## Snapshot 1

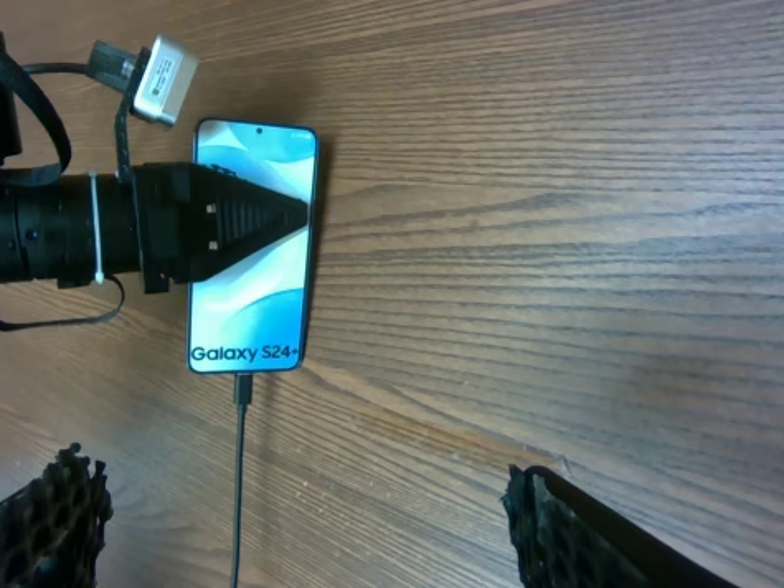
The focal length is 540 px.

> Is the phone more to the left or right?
left
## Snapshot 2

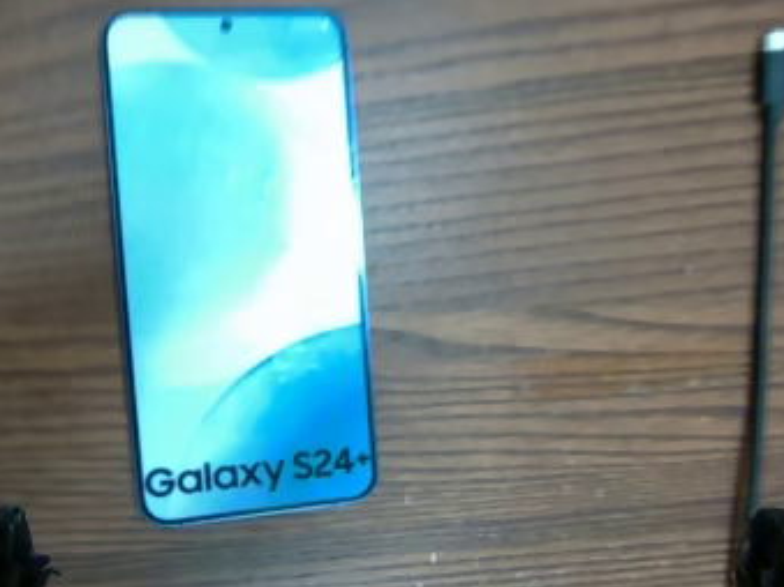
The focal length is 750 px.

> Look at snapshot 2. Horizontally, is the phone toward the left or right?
left
